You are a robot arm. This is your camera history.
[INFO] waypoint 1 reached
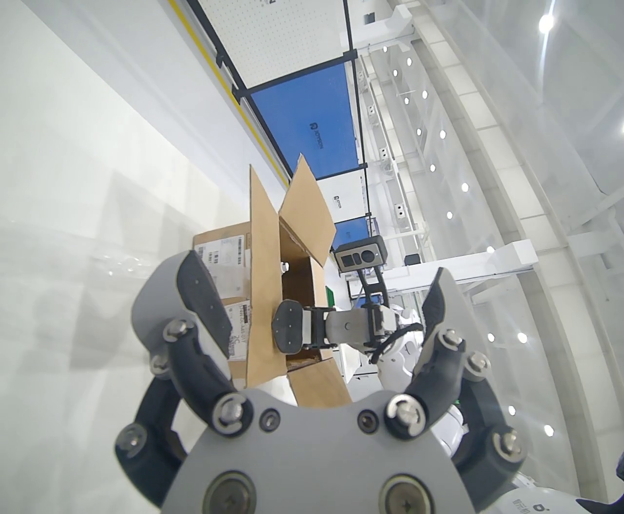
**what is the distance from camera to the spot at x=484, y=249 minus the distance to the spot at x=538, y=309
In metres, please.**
Roughly 0.74 m.

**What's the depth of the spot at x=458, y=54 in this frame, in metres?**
Roughly 4.99 m.

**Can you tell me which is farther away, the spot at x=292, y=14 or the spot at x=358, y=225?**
The spot at x=358, y=225.

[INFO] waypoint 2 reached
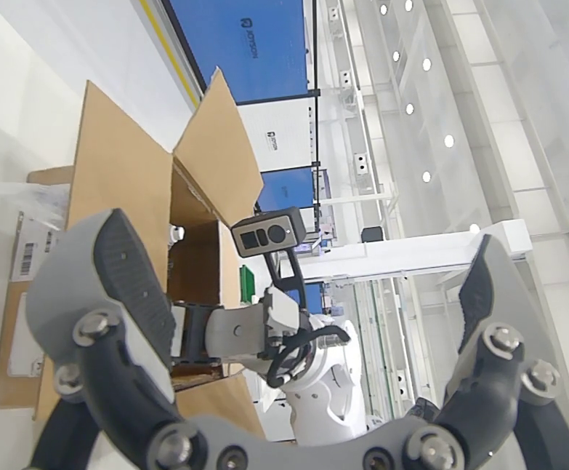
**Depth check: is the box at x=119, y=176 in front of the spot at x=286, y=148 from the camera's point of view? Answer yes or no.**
Yes.

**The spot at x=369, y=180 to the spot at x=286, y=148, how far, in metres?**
Roughly 3.15 m.

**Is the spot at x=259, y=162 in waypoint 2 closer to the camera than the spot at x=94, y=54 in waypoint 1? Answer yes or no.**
No.

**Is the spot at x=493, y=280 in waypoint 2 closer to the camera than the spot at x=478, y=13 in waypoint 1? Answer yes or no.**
Yes.

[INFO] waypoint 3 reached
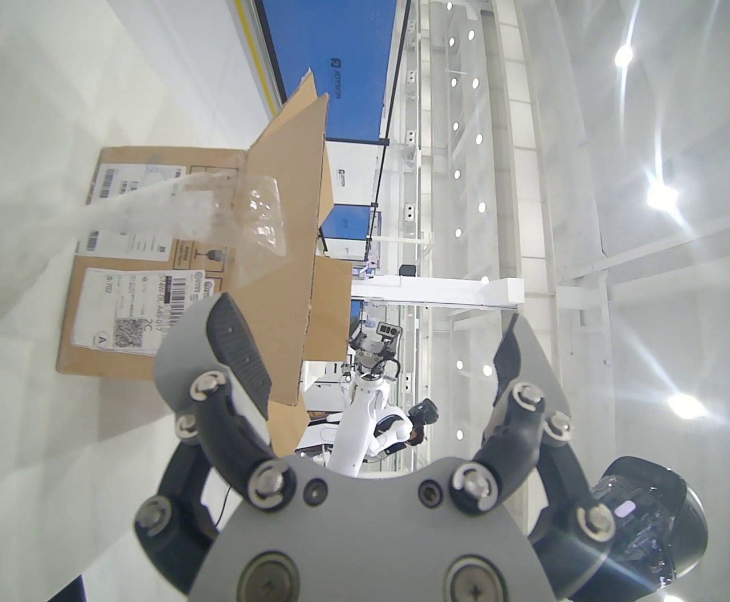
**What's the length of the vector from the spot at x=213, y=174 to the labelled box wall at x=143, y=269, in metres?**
Roughly 0.11 m.

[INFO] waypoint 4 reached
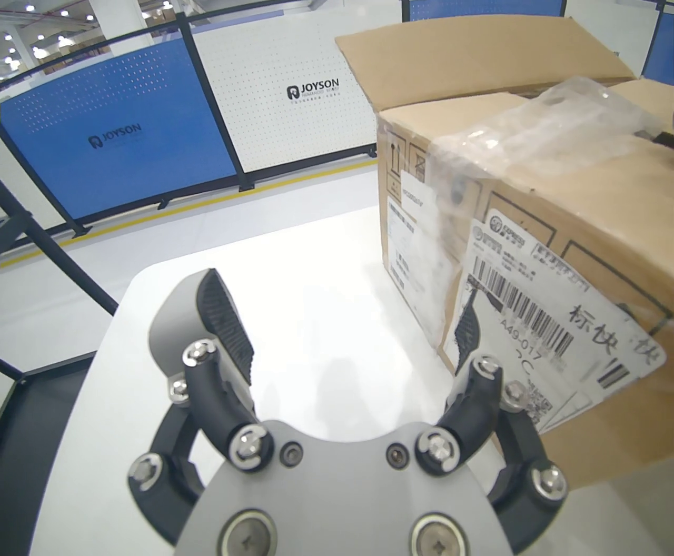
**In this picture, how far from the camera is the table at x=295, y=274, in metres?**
Roughly 0.32 m.

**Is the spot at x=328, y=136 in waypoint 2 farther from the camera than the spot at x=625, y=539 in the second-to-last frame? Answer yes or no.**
Yes.

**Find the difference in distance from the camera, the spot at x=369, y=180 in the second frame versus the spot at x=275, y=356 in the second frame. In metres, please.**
Roughly 6.42 m.

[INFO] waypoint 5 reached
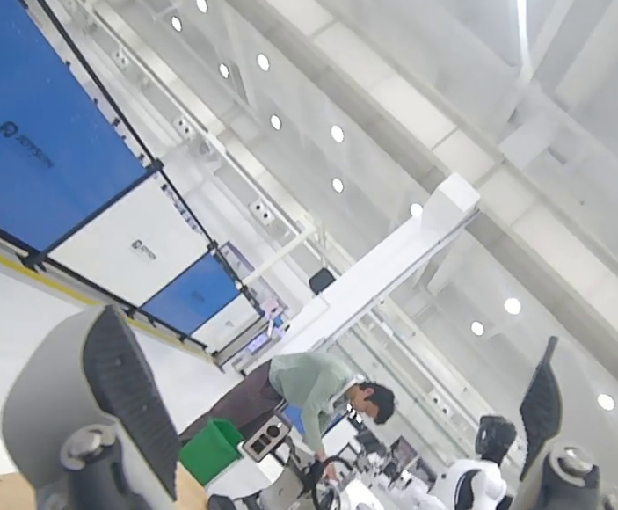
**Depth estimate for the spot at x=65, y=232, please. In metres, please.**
Roughly 3.00 m.

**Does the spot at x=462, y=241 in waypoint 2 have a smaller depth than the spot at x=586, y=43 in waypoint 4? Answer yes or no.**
No.

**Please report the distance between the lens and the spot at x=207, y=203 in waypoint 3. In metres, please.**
Roughly 0.26 m.

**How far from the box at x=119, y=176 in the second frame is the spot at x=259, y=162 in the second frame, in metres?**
Roughly 4.06 m.

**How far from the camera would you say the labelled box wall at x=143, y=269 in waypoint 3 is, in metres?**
Roughly 0.25 m.

